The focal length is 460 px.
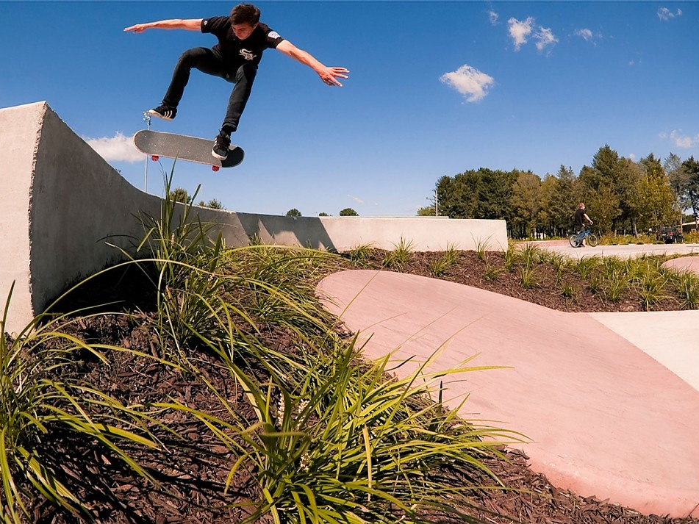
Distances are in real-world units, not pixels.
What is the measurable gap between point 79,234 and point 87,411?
146 centimetres

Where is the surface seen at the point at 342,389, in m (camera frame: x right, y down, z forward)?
(-0.03, 0.51, 1.84)

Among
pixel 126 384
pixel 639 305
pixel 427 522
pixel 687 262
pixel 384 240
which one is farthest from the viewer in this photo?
pixel 687 262

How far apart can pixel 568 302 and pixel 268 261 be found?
510 cm

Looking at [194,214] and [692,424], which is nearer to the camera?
[692,424]

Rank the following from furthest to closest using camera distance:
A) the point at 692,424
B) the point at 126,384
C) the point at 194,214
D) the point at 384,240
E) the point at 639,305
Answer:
the point at 384,240
the point at 639,305
the point at 194,214
the point at 692,424
the point at 126,384

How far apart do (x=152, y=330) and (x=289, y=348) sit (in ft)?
2.55

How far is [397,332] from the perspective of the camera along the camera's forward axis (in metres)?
3.82

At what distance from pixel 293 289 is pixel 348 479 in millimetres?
1893

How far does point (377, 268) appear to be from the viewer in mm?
6803

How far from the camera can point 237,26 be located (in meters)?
4.72

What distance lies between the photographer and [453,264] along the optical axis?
7.81 m

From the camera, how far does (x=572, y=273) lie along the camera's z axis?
828 cm

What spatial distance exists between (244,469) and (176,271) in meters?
1.48

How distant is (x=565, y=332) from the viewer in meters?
5.28

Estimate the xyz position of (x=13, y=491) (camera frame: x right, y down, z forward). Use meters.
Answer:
(-1.06, 0.72, 1.44)

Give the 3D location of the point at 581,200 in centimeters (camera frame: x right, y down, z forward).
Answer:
(2280, -607, 4532)

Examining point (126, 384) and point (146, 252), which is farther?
point (146, 252)

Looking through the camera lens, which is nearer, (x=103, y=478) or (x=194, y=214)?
(x=103, y=478)

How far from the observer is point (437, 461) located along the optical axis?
7.02 feet

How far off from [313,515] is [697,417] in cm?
351

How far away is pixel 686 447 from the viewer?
3100mm

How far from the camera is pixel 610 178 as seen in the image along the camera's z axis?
48406 mm
